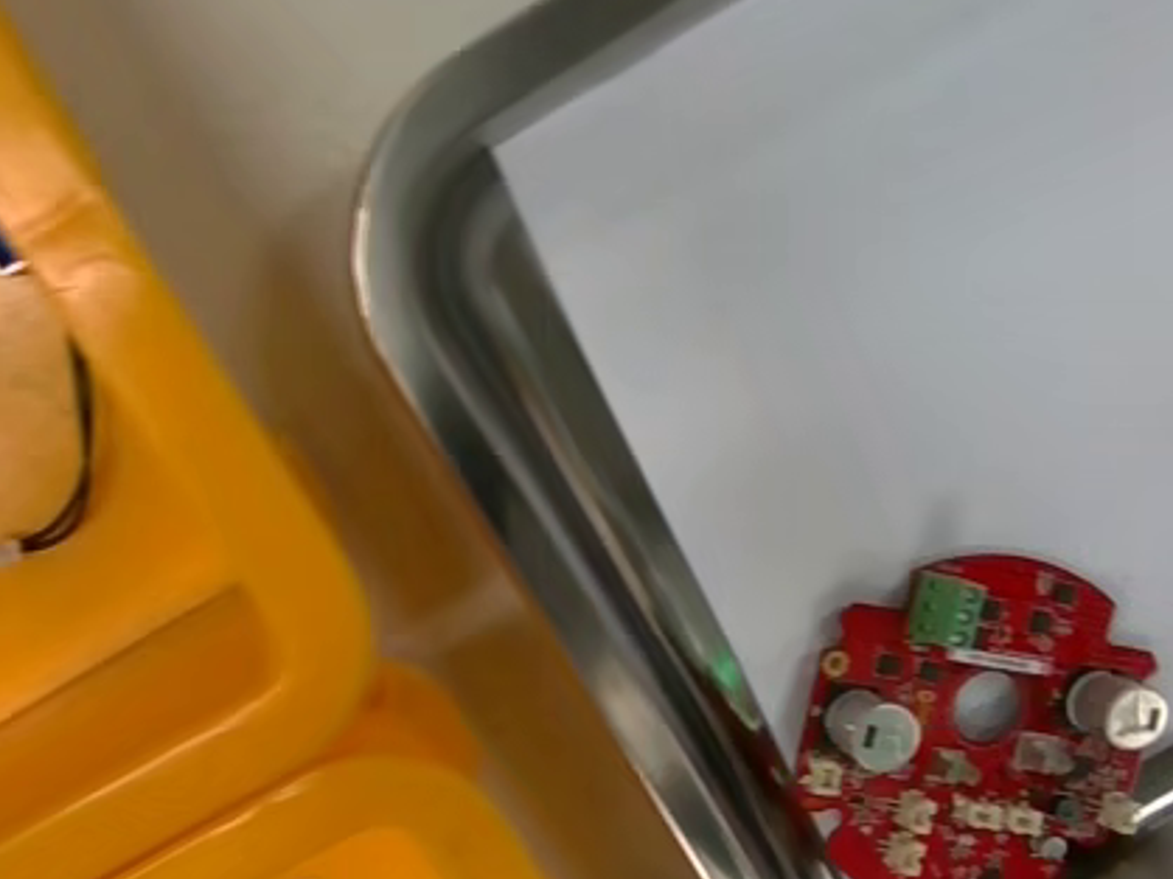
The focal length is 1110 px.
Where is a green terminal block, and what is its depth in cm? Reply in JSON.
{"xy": [938, 607], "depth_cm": 25.4}
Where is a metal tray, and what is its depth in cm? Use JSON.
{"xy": [447, 276], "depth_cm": 21.8}
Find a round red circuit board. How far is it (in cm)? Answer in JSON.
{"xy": [969, 813], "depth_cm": 26.9}
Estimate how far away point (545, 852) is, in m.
0.280
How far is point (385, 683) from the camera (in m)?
0.246
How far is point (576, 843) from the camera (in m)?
0.280
